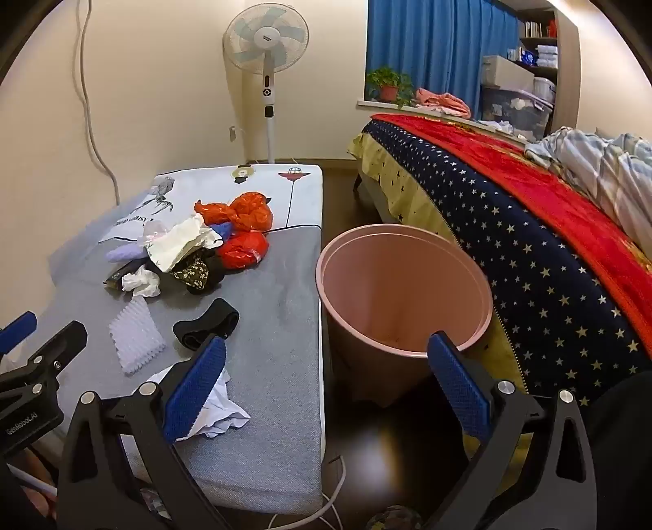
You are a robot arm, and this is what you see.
Prompt: From where the camera is, is the spot at pixel [131, 245] the more distant one compared to the spot at pixel [138, 284]? (Y/N)
Response: Y

Prompt: Depth of the spot at pixel [503, 233] from the viewer? Tell me briefly.
Response: 26.8 centimeters, roughly.

Prompt: Distance of the spot at pixel [420, 456] from the lens? Tell me briefly.
Response: Depth: 37.6 centimeters.

Prompt: dist the spot at pixel [336, 196] to the spot at pixel [251, 306]? Tell me briefly.
Response: 117.4 centimeters or so.

